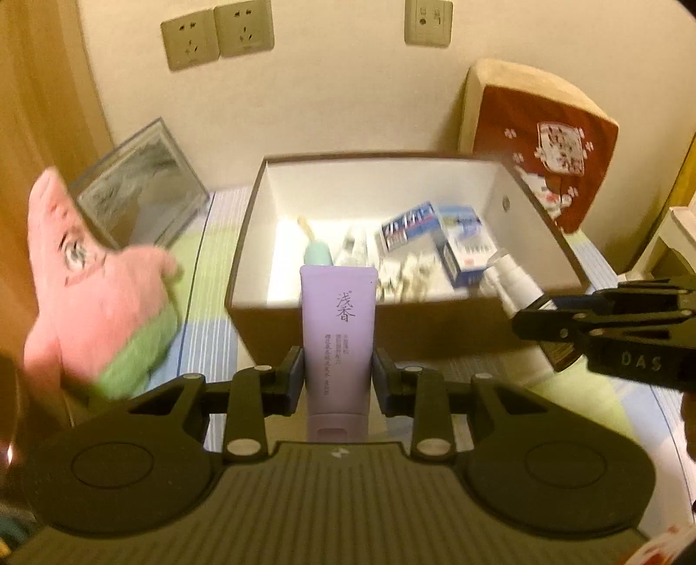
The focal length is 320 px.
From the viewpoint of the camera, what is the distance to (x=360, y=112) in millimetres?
512

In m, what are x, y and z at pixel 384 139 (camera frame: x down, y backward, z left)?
(-0.253, -0.560, -0.083)

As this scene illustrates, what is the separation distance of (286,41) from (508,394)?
523 millimetres

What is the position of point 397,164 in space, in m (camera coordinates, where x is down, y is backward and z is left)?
(-0.150, -0.416, -0.078)

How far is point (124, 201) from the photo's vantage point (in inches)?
14.77

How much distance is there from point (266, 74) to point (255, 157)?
5.98 inches

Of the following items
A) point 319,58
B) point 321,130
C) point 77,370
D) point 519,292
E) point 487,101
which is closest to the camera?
point 519,292

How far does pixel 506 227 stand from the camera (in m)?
0.419

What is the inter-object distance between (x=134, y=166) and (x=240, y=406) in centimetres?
45.6

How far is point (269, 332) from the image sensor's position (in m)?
0.270

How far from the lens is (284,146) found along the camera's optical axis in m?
0.532

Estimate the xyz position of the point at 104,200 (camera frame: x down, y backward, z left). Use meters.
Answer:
(-0.102, -0.344, 0.316)

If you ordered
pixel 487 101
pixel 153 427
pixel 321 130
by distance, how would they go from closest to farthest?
pixel 153 427 < pixel 487 101 < pixel 321 130

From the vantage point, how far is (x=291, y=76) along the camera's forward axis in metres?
0.443

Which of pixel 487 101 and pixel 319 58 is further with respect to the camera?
pixel 319 58

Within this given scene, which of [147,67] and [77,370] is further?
[147,67]

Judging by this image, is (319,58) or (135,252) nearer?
(135,252)

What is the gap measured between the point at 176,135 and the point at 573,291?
1.959ft

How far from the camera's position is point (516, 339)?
30.6cm

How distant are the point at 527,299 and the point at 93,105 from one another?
60.9 centimetres

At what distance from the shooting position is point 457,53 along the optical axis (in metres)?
0.446

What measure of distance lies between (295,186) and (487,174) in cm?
28.0

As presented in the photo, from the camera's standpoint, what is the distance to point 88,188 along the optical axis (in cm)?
32.0
